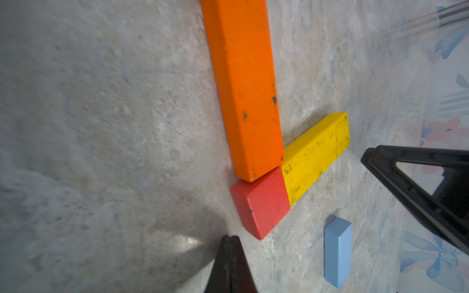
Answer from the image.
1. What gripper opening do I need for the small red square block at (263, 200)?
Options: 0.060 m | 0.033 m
0.033 m
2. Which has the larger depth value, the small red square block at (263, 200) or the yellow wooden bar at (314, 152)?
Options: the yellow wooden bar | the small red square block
the yellow wooden bar
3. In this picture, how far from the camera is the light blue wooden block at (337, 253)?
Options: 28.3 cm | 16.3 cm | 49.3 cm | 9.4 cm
16.3 cm
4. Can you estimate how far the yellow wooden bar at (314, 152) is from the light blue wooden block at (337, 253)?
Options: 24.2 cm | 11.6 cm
11.6 cm
